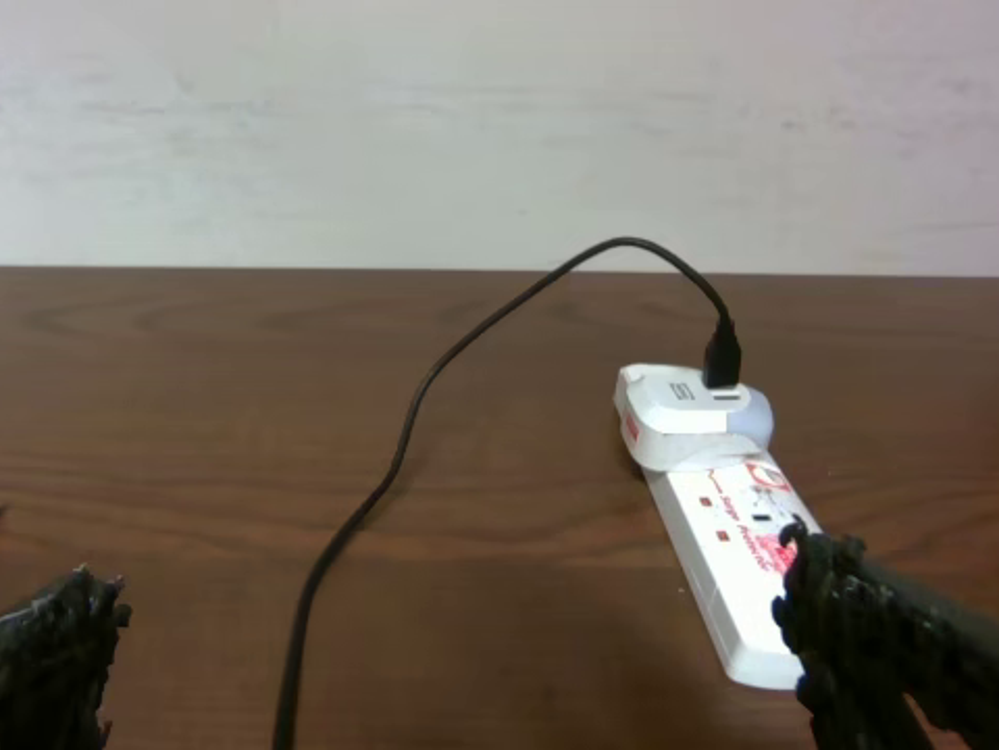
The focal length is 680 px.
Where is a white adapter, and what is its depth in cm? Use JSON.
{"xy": [696, 430], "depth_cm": 32.4}
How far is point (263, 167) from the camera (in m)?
0.570
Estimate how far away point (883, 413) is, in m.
0.423
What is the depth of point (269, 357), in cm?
48.2
